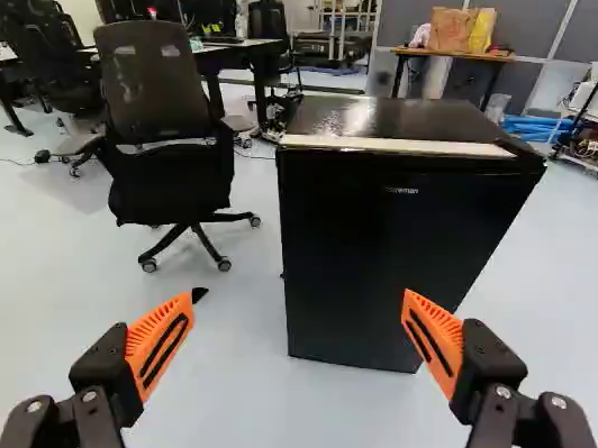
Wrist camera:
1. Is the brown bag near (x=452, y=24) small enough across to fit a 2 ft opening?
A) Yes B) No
A) Yes
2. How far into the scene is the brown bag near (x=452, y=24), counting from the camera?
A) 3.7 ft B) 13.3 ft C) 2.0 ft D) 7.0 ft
D) 7.0 ft
